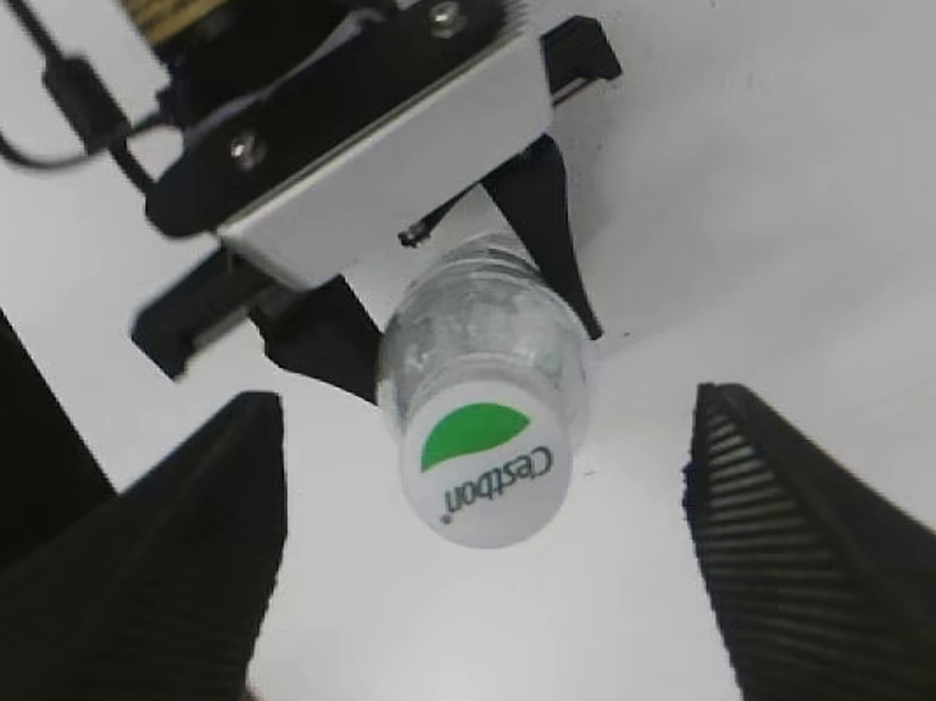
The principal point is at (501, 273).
**Could you work out the 3D offset from the gripper's fingertips to the bottle? Three numbers please, in inches, along the camera axes: x forward, y left, z up.**
1.3, 0.1, 0.3

